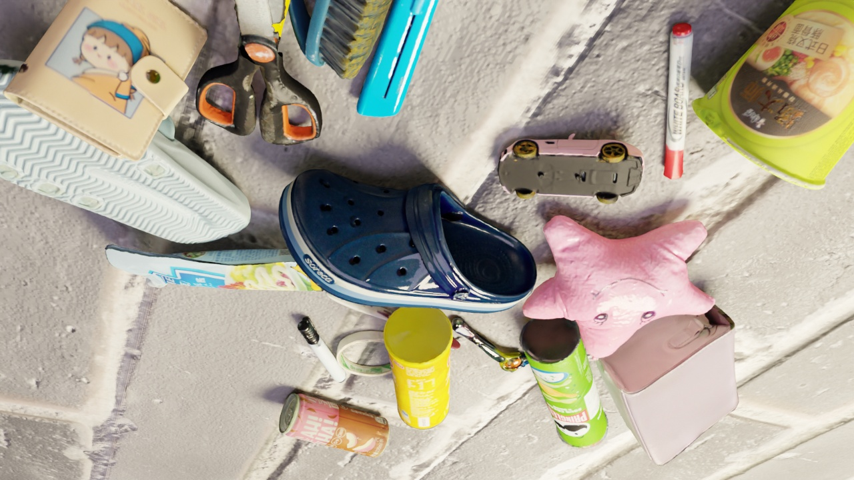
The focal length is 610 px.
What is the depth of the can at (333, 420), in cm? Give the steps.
Opposite edges: (281, 410), (388, 440)
Physical span across the line of sight ≈ 15.3 cm
Apparent span = √((388 − 281)² + (440 − 410)²) = 111 px
Depth = focal length × physical span / apparent span = 610 × 15.3 / 111 = 84.1 cm
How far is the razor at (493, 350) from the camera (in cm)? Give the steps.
Opposite edges: (449, 319), (527, 363)
Physical span across the line of sight ≈ 10.9 cm
Apparent span = √((527 − 449)² + (363 − 319)²) = 90 px
Depth = focal length × physical span / apparent span = 610 × 10.9 / 90 = 73.9 cm
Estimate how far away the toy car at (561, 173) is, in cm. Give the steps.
Opposite edges: (498, 163), (642, 172)
Physical span across the line of sight ≈ 12.4 cm
Apparent span = √((642 − 498)² + (172 − 163)²) = 144 px
Depth = focal length × physical span / apparent span = 610 × 12.4 / 144 = 52.5 cm
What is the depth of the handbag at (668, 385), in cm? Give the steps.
Opposite edges: (618, 410), (733, 324)
Physical span across the line of sight ≈ 17.2 cm
Apparent span = √((733 − 618)² + (410 − 324)²) = 144 px
Depth = focal length × physical span / apparent span = 610 × 17.2 / 144 = 72.9 cm
